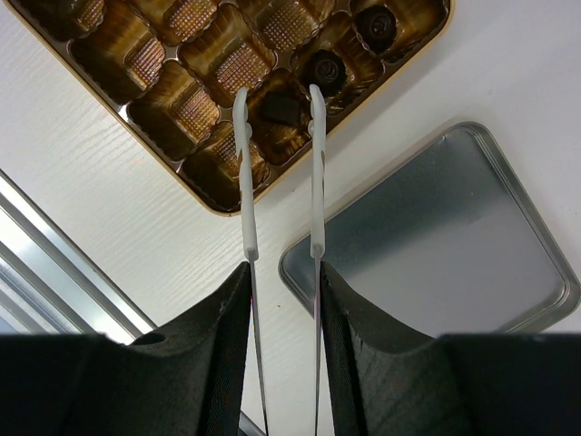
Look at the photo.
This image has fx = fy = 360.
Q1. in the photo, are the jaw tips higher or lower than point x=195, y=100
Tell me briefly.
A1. The jaw tips are lower in the photo.

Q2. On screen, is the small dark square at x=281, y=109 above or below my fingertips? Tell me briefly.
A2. The small dark square at x=281, y=109 appears above the fingertips in the picture.

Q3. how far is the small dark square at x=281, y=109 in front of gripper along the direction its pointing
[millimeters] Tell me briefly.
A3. 111 mm in the pointing direction.

